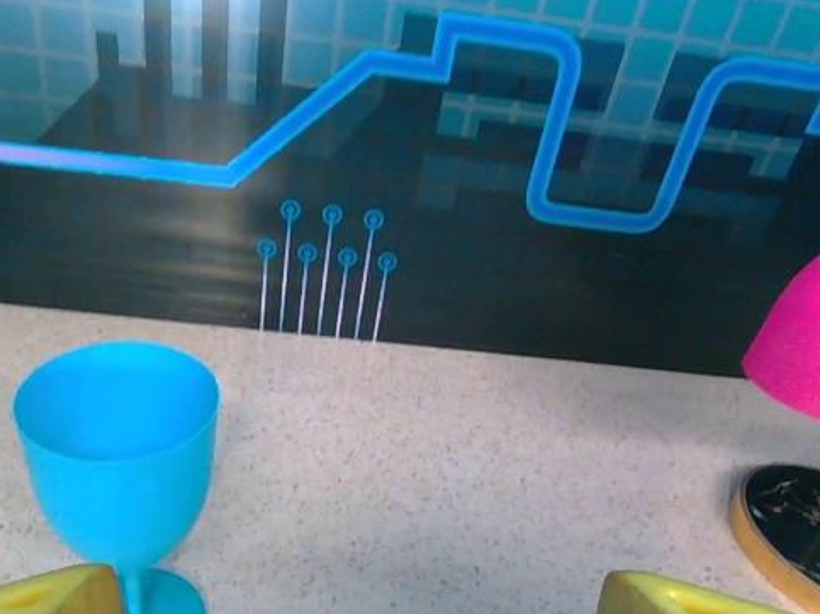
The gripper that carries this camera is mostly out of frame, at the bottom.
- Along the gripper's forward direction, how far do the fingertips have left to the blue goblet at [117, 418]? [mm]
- 201 millimetres
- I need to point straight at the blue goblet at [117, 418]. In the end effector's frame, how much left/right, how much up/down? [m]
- left by 0.116 metres, down by 0.095 metres
